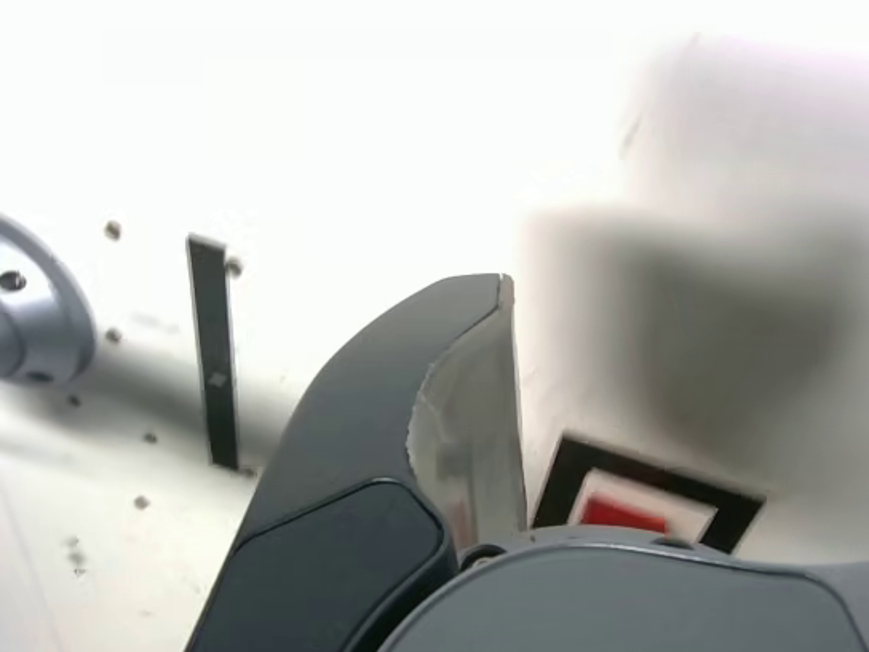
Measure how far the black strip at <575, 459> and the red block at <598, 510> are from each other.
About 3 cm
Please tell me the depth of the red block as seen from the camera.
About 31 cm
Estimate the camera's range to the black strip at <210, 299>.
About 30 cm
